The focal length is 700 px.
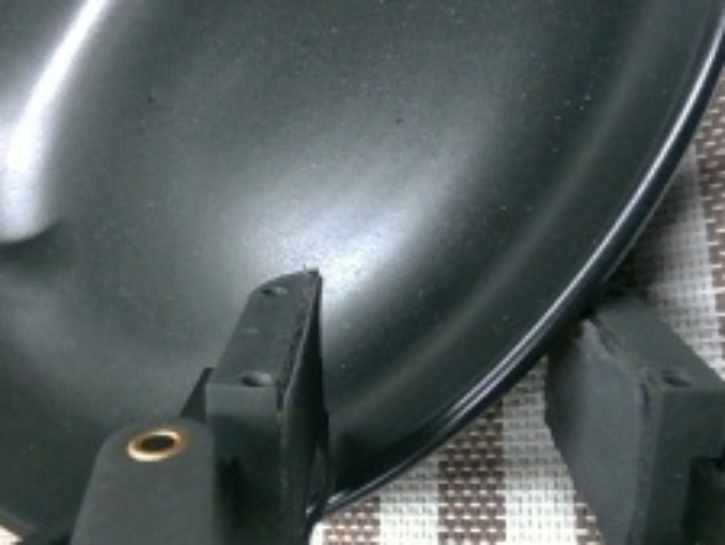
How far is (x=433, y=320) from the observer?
0.321 feet

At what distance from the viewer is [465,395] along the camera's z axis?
0.248 ft

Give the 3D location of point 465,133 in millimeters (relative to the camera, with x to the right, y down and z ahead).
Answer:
(17, -22, 113)

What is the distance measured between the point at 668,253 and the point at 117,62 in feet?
0.532

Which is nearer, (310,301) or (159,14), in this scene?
(310,301)

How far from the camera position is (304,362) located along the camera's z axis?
0.254 feet

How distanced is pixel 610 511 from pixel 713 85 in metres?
0.046

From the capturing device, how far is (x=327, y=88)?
0.492 ft

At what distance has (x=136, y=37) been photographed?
0.203m

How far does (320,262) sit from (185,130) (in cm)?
7.2

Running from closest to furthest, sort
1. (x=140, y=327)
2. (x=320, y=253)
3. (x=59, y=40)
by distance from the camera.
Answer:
(x=320, y=253) → (x=140, y=327) → (x=59, y=40)

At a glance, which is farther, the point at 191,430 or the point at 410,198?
the point at 410,198

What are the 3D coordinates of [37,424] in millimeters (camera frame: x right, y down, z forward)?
(-65, 30, 141)

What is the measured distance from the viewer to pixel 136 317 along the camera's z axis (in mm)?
158

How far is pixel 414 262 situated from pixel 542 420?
3.3cm

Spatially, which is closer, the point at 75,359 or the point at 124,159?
the point at 75,359

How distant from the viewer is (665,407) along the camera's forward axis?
0.065 meters

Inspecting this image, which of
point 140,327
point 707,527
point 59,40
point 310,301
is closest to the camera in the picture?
point 707,527

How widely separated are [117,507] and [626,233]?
0.055m

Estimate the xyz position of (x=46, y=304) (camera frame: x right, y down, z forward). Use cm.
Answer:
(-7.7, 0.8, 17.2)

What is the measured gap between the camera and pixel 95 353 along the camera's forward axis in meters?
0.157

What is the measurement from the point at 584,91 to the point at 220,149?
9.6cm

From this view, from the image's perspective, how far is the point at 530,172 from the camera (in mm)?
97
